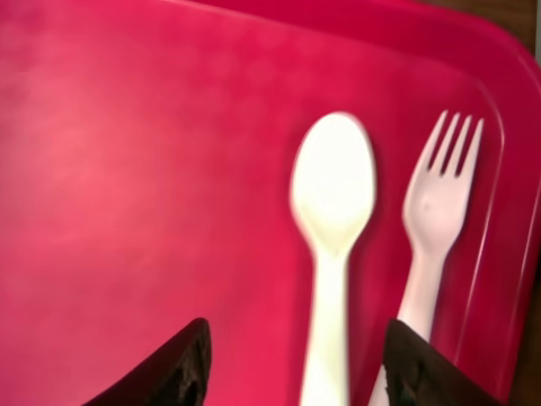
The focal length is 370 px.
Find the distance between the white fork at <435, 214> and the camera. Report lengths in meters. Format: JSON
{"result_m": 0.143}
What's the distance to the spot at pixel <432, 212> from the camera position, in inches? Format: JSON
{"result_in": 5.6}
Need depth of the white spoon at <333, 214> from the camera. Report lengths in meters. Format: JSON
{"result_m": 0.145}
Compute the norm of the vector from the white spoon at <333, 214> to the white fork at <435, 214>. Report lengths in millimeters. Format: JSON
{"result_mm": 42}
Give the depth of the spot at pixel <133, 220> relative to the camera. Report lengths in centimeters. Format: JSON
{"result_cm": 16.3}
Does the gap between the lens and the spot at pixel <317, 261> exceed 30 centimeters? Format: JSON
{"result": false}
